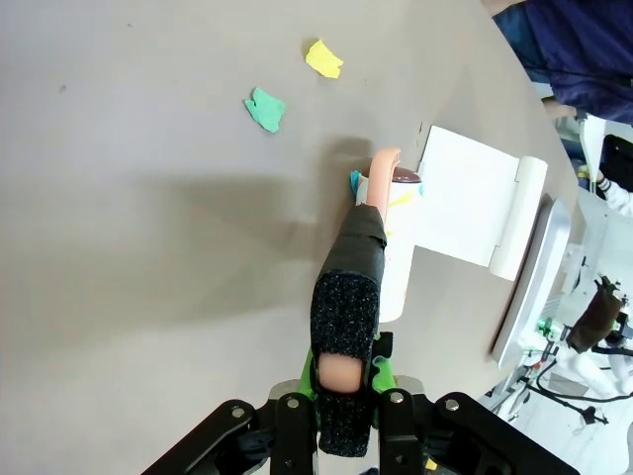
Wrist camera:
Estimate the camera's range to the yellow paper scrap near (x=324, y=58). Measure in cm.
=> About 20 centimeters
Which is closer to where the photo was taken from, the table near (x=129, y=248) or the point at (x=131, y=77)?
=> The point at (x=131, y=77)
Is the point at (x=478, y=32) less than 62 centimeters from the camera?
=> Yes
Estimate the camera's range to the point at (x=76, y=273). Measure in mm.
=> About 145 millimeters
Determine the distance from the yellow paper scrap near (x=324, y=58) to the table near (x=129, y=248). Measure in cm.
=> About 15 centimeters
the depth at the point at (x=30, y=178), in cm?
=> About 12 centimeters
